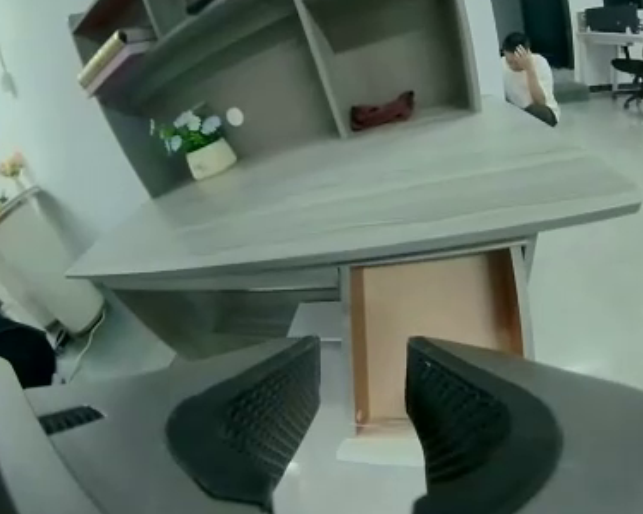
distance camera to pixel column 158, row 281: 34.1 centimetres
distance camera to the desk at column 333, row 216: 25.7 centimetres
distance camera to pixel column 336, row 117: 42.2 centimetres
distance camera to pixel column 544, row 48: 170.0 centimetres
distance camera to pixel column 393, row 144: 35.0 centimetres
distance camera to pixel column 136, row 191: 73.1 centimetres
